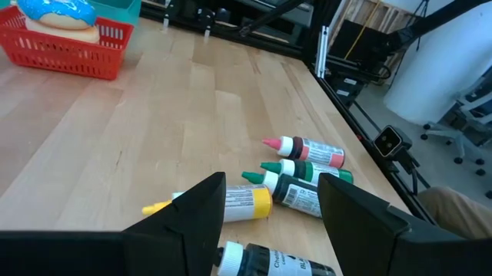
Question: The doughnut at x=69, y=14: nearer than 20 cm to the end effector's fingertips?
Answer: no

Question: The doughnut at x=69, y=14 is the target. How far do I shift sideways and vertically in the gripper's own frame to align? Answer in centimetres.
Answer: left by 24.1 cm and up by 9.9 cm

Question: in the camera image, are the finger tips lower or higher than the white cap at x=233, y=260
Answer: higher

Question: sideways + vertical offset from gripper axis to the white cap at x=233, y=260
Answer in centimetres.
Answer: left by 2.3 cm and down by 10.6 cm

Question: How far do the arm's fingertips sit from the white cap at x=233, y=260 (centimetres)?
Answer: 12.3 cm

